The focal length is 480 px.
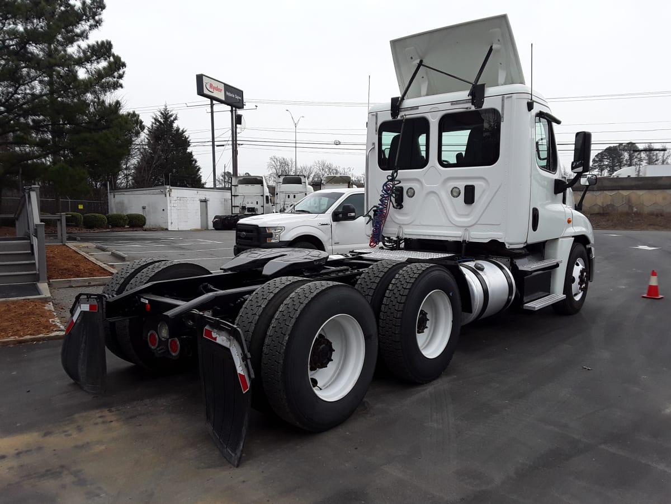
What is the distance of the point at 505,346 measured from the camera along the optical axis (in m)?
5.67

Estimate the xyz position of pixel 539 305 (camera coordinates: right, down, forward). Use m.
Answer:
(2.42, 0.63, 5.72)

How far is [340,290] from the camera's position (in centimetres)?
359

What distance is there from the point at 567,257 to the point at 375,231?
266 centimetres

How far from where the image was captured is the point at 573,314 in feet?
23.2

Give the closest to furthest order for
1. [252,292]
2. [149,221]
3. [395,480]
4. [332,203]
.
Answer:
[395,480] → [252,292] → [332,203] → [149,221]

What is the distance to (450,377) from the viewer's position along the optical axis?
4664 mm

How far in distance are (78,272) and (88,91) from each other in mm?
11333

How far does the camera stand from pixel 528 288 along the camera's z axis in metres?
5.86

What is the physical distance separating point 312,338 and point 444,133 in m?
3.60

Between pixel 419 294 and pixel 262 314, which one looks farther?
pixel 419 294

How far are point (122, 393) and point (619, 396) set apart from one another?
436 cm

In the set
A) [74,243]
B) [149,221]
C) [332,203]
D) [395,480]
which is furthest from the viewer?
[149,221]

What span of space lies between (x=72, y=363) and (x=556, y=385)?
4179mm

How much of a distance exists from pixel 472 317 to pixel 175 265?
3100 millimetres

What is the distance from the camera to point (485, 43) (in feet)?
18.6

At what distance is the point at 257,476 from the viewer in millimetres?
2924

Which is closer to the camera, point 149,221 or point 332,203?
point 332,203

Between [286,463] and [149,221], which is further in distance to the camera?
[149,221]

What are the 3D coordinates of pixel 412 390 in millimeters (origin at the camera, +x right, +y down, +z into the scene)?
(693, 1238, 4309)

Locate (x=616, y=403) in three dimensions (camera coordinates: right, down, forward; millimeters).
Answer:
(2370, 1276, 4062)

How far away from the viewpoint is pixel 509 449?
328cm

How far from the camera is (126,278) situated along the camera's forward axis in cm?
457
